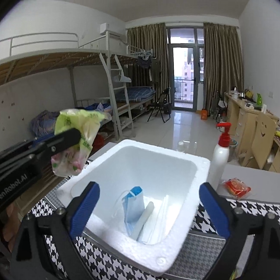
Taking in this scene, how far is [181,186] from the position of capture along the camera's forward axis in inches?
8.56

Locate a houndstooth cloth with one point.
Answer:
(260,208)

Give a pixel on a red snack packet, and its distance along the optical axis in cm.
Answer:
[237,188], 27.4 cm

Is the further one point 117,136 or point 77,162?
point 117,136

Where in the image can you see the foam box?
[194,172]

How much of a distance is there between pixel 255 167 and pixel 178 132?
1.62 meters

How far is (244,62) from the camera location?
213.8 centimetres

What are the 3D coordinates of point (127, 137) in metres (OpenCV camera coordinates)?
(-0.224, -0.048, 2.349)

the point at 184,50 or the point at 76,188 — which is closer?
the point at 76,188

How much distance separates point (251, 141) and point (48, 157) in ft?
5.13

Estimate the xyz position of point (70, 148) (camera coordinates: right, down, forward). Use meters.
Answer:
(-0.077, 0.008, 0.131)

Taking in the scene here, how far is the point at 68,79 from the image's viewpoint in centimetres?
210.0

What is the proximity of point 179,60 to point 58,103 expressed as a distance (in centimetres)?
325.7

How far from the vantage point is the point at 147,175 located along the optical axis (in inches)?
10.05

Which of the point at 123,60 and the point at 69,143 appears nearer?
the point at 69,143

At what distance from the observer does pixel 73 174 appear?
0.14 metres

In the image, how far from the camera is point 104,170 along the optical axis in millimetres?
213

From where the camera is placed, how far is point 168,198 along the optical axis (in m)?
0.25

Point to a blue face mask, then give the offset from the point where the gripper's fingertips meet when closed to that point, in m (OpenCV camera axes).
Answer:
(133, 207), offset (-0.023, 0.075, 0.086)

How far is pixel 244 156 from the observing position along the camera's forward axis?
1232 millimetres

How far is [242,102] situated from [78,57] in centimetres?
266.6
